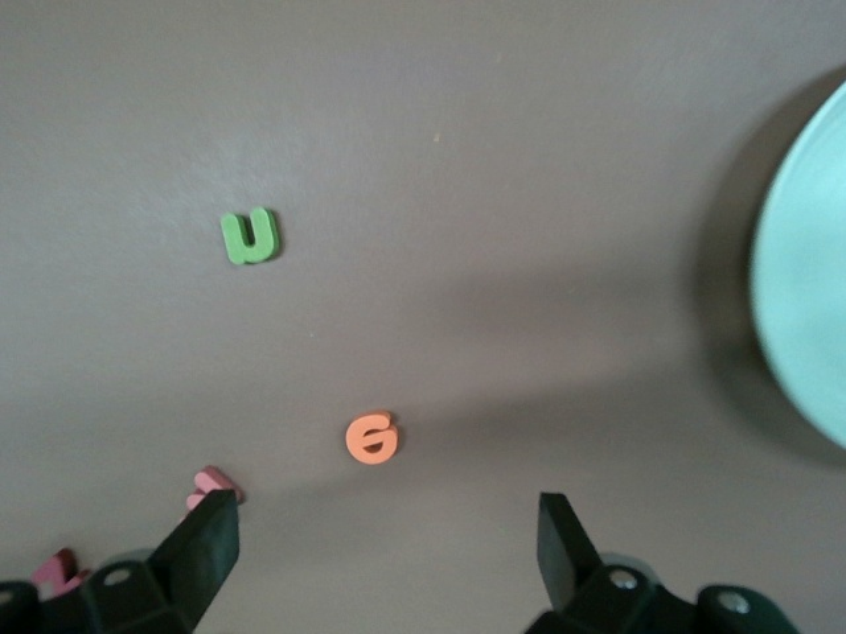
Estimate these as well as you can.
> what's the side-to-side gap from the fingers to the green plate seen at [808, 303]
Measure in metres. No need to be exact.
0.19m to the right
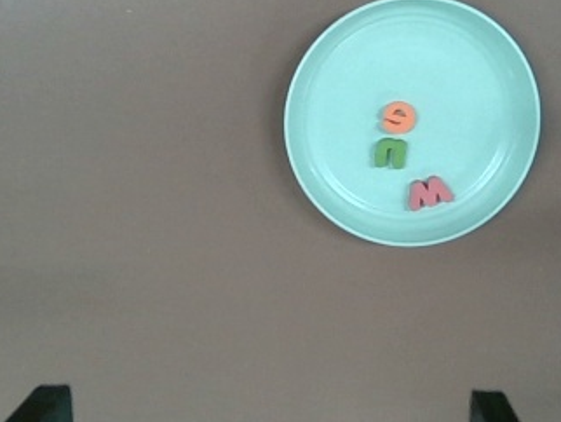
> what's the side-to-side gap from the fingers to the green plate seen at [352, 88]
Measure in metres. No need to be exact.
0.04m to the right
